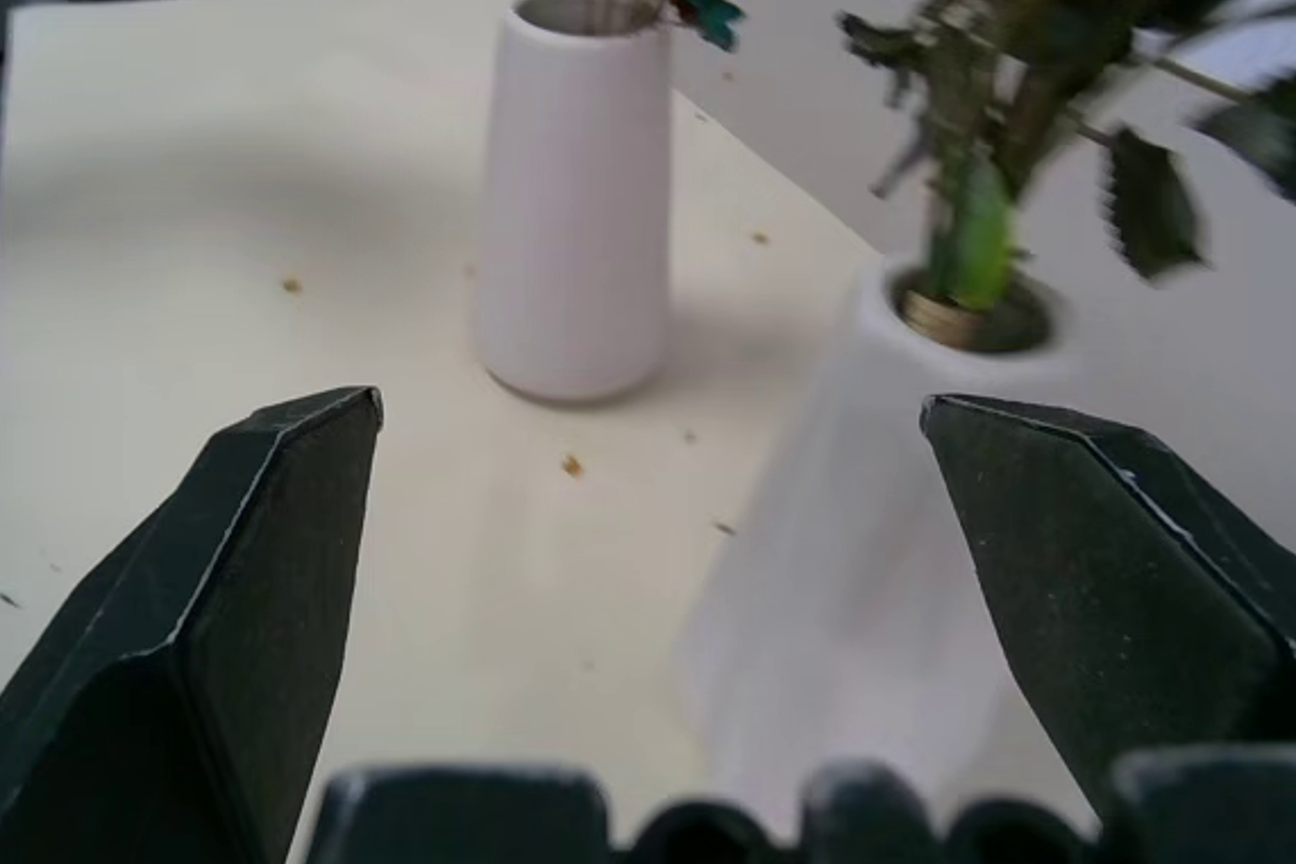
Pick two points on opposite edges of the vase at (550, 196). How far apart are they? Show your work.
True span ≈ 6.5 cm
Edges: (486, 195), (667, 198)
Apparent span = √((667 − 486)² + (198 − 195)²) = 181 px
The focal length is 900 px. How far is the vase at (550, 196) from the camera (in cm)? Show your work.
Distance from the camera = focal length × true span ÷ apparent span = 900 × 6.5 ÷ 181 = 32.3 cm
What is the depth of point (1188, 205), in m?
0.149
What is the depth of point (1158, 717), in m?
0.067
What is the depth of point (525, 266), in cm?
31.2
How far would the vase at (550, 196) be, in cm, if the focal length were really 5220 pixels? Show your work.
Distance from the camera = focal length × true span ÷ apparent span = 5220 × 6.5 ÷ 181 = 187.5 cm
